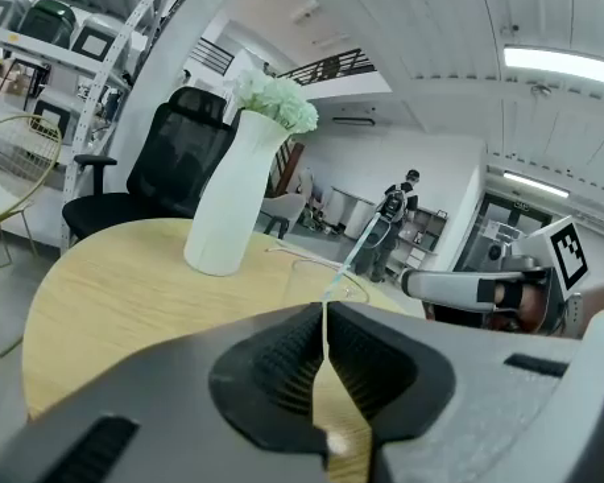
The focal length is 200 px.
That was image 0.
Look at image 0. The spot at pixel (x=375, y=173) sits 3.65 metres from the camera.
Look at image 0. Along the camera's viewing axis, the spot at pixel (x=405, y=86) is 1.96 metres out.
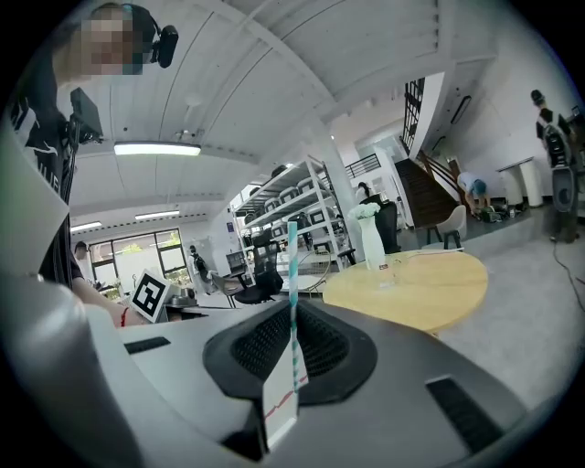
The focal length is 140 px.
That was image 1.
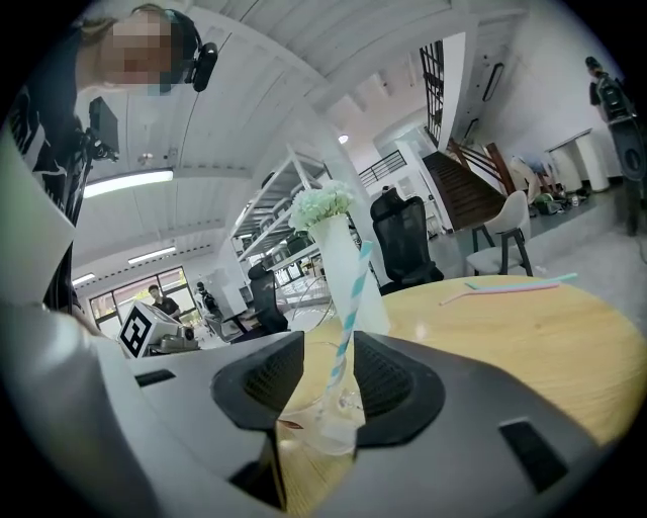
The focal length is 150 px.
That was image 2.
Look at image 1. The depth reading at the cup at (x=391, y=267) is 0.37 metres.
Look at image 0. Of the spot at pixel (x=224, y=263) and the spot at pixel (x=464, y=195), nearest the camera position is the spot at pixel (x=224, y=263).
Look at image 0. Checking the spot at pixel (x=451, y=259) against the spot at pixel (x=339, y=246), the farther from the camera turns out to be the spot at pixel (x=451, y=259).
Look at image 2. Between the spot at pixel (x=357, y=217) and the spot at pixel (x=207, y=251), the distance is 5.18 metres.
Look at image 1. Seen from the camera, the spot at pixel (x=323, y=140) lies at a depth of 1.83 metres.
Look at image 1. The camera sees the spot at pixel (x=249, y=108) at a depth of 1.49 metres.
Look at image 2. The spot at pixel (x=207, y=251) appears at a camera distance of 4.41 metres.
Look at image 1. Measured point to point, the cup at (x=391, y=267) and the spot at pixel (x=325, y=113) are 2.37 metres apart.
